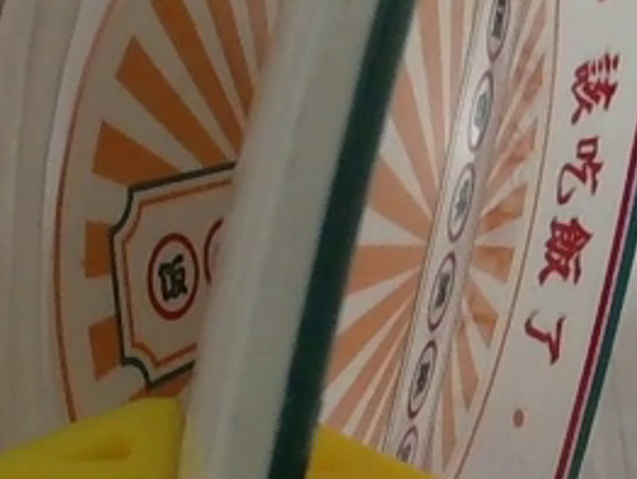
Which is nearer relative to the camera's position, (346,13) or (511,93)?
(346,13)

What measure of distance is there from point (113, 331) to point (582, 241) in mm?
110

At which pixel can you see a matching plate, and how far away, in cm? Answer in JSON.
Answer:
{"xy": [61, 91], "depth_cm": 11.6}

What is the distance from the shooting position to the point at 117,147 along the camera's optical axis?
0.415 ft

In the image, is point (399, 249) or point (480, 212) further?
point (480, 212)

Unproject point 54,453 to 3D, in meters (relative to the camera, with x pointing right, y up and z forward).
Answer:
(-0.022, -0.018, 0.079)

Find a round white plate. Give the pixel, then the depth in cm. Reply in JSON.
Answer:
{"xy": [329, 139], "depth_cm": 5.4}

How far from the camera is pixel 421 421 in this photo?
0.165 m

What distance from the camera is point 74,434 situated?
0.083 m

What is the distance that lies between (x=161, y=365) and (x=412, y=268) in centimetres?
4.0

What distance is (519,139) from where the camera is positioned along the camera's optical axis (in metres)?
0.176

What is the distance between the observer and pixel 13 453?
3.09 inches

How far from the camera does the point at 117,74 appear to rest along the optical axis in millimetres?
125

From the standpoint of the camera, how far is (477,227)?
17.0 centimetres

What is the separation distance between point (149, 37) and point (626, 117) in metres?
0.111

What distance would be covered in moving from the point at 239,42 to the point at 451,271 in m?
0.052

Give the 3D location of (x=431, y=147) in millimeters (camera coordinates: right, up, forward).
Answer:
(16, 14, 143)

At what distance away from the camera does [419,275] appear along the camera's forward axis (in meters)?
0.151
